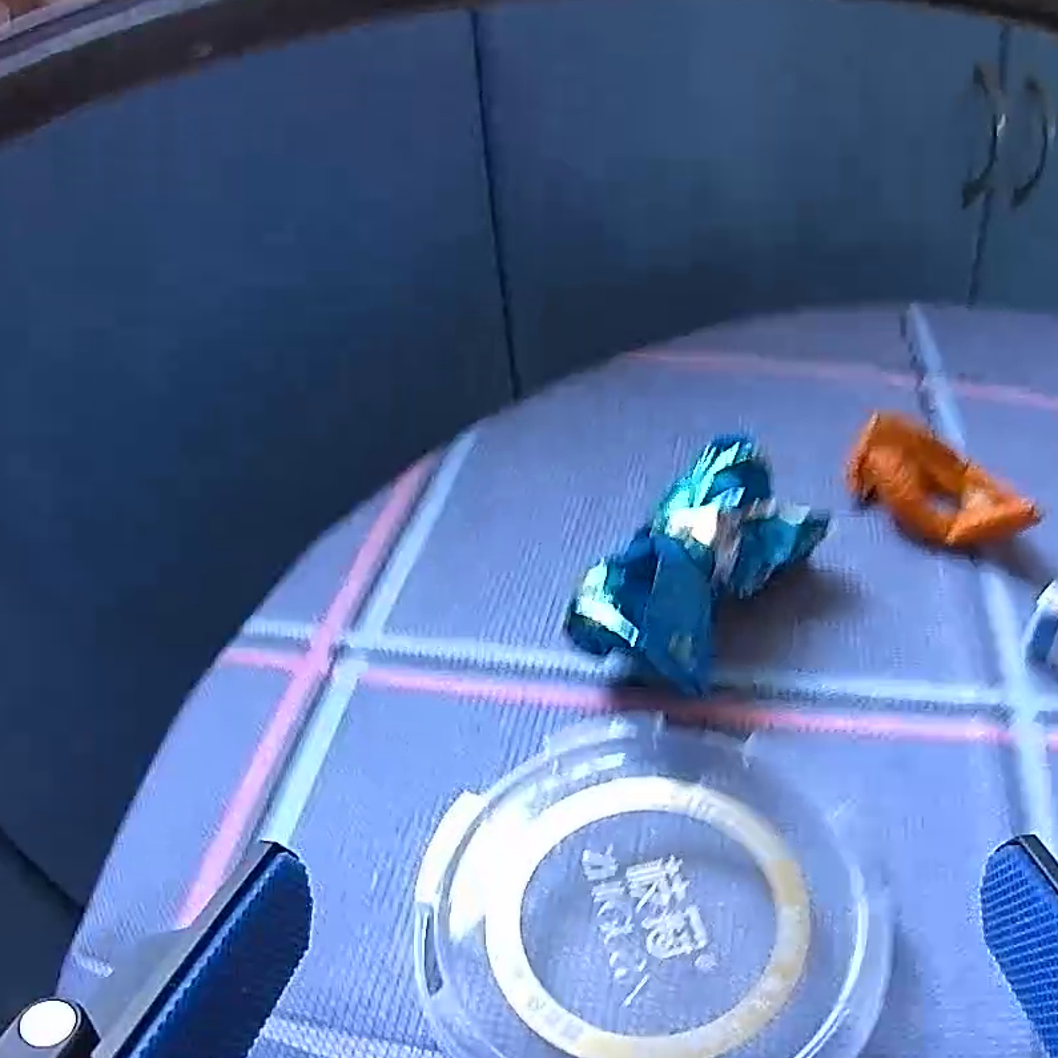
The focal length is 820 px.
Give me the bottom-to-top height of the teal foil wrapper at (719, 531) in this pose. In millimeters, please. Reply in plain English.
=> It's 31 mm tall.
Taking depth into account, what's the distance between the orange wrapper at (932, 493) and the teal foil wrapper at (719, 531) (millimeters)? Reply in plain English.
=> I'd say 89 mm.
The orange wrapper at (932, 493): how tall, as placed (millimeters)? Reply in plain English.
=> Its top is 18 mm up.
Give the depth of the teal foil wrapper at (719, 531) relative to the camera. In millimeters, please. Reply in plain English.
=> Maybe 180 mm.
